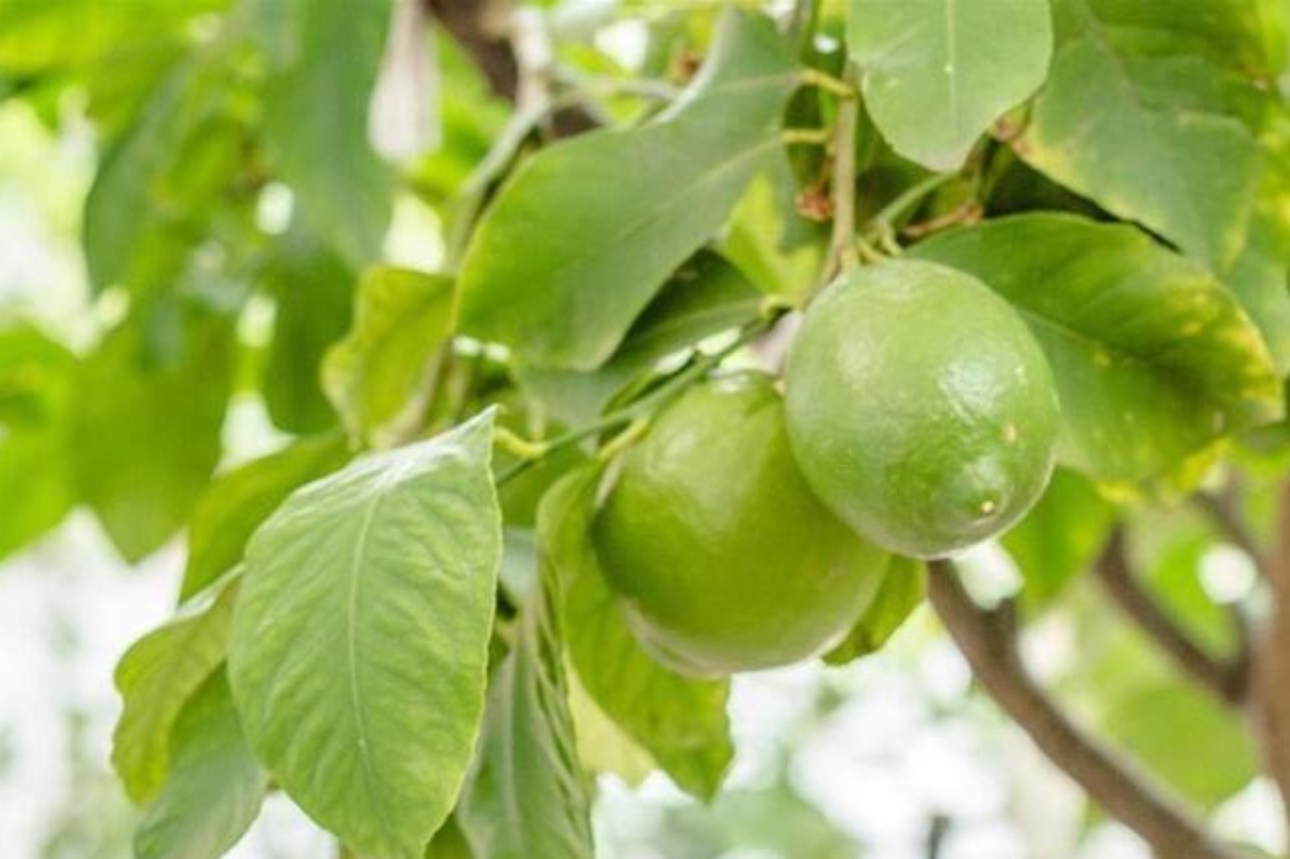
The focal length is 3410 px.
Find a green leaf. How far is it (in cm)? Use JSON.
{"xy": [375, 639], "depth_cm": 70.1}
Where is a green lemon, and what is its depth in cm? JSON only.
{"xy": [728, 539], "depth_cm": 77.4}
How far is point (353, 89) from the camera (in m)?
1.06
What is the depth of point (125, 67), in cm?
130.0
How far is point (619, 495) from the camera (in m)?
0.79
